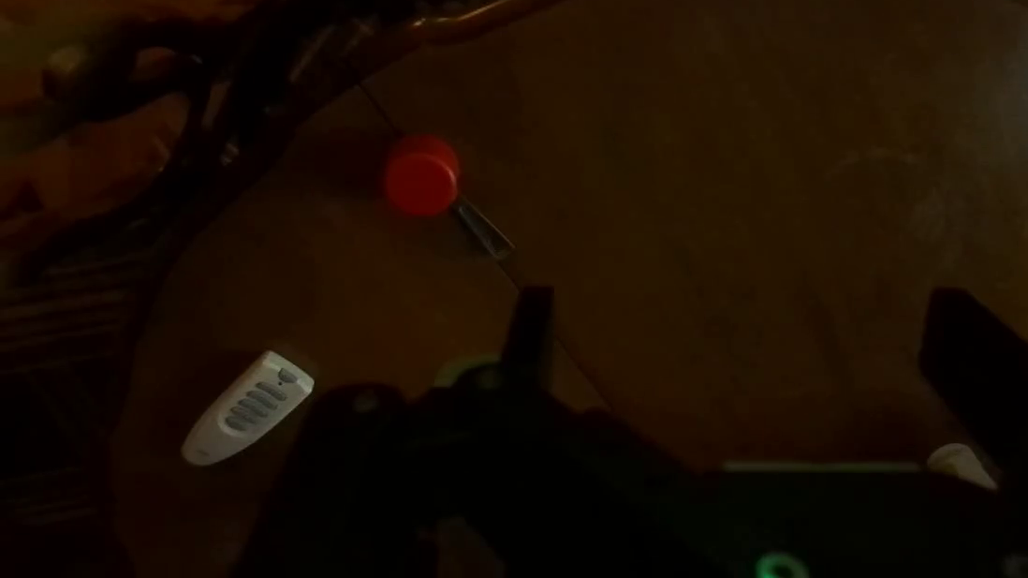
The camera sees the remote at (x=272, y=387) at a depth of 57.0 cm.
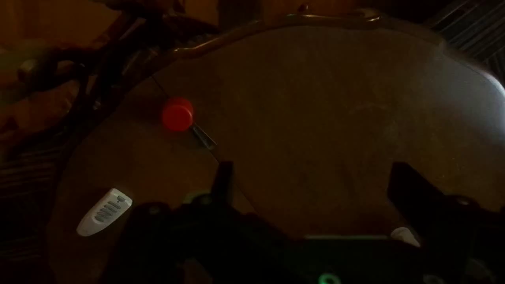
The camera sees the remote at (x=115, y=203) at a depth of 57.0 cm.
